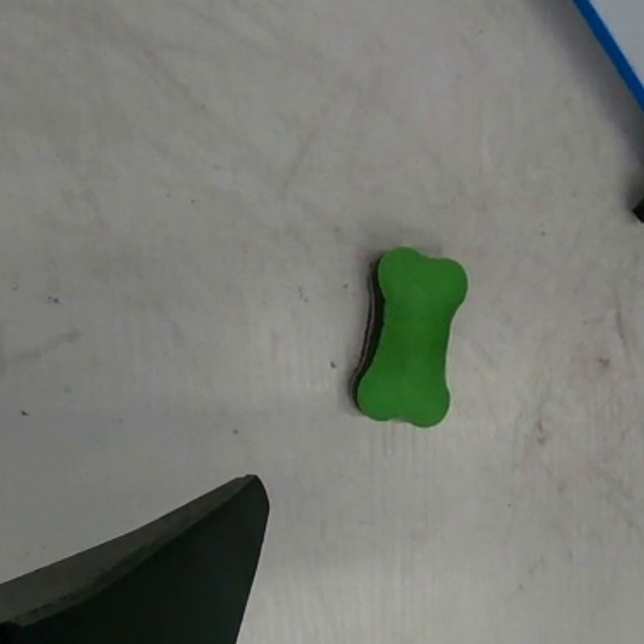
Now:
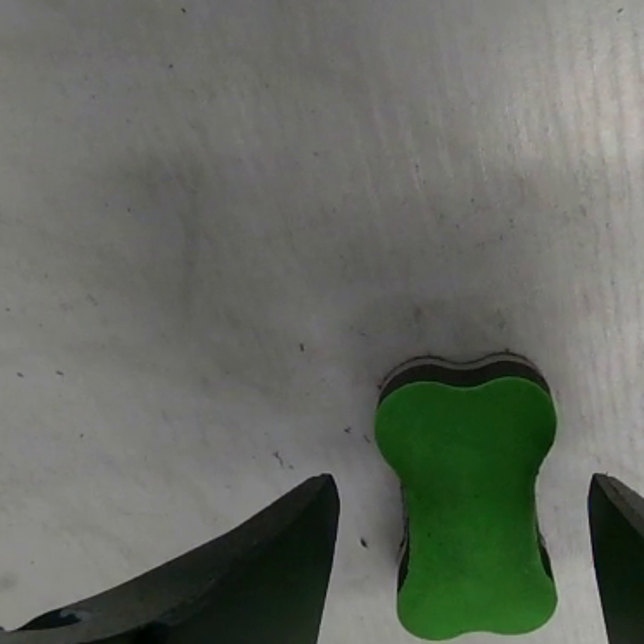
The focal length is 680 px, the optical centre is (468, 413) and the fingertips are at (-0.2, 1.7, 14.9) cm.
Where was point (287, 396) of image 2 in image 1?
[319, 255]
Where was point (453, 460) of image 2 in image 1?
[413, 294]
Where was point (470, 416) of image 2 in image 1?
[427, 272]
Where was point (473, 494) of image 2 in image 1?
[420, 317]
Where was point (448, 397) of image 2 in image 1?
[418, 259]
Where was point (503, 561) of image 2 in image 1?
[426, 369]
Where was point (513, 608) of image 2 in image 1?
[424, 406]
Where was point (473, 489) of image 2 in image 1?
[420, 314]
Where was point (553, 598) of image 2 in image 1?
[447, 405]
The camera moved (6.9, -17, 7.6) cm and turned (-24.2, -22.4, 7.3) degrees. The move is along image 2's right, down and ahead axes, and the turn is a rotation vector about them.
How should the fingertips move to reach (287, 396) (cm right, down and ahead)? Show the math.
In image 1: (319, 255)
Lens distortion: small
With the camera's turn undone = (319, 255) rotated by (24.2, 22.4, -7.3) degrees = (545, -93)
Parallax in y = -93 − 396 = -489 px
Pixels from centre = -93 − 413 = -506 px
Depth = (focal length × move down − pixels from centre × move ahead) / parallax = (680 × (-17) − (-506) × 7.6) / (-489) = (-11560 − (-3845.6)) / (-489) = -7714.4 / (-489) = 15.8 cm
Right of the camera = (x − centre x) × depth / focal length = (287 − 468) × 15.8 / 680 = -4.2 cm
Down from the camera = (y − centre y) × depth / focal length = (396 − 413) × 15.8 / 680 = -0.4 cm
Offset = (right, down, depth) − fingertips = (-4.2, -0.4, 15.8) − (-0.2, 1.7, 14.9) = (-4.0, -2.1, 0.9) cm
If I closed now, would that point be between the fingertips? no
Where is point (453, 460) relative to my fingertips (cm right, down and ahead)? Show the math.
In image 1: (413, 294)
Lens distortion: small
With the camera's turn undone = (413, 294) rotated by (24.2, 22.4, -7.3) degrees = (665, -75)
Parallax in y = -75 − 460 = -535 px
Pixels from centre = -75 − 413 = -488 px
Depth = (focal length × move down − pixels from centre × move ahead) / parallax = (680 × (-17) − (-488) × 7.6) / (-535) = (-11560 − (-3708.8)) / (-535) = -7851.2 / (-535) = 14.7 cm
Right of the camera = (x − centre x) × depth / focal length = (453 − 468) × 14.7 / 680 = -0.3 cm
Down from the camera = (y − centre y) × depth / focal length = (460 − 413) × 14.7 / 680 = 1.0 cm
Offset = (right, down, depth) − fingertips = (-0.3, 1.0, 14.7) − (-0.2, 1.7, 14.9) = (-0.1, -0.7, -0.2) cm
If I closed now, would that point be between the fingertips? yes
